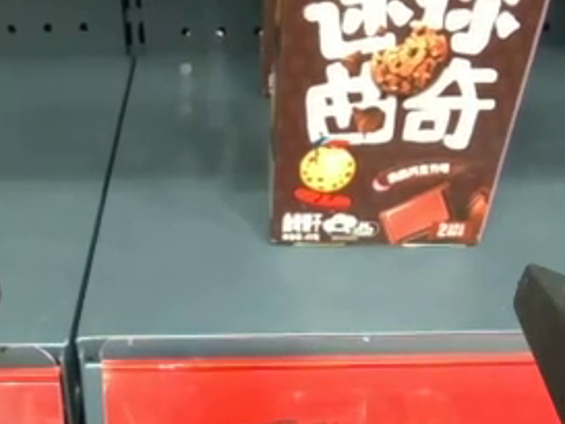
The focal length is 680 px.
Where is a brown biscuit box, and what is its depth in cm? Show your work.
Location: (404, 85)
Edge pixels: (276, 86), (522, 86)
Size in the image = 522 - 276 = 246 px
Real size ≈ 9.1 cm
Distance from the camera = focal length · real size / size in the image = 680 · 9.1 / 246 = 25.2 cm
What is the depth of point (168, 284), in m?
0.28
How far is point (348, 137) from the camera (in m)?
0.27
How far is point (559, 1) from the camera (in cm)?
46.7
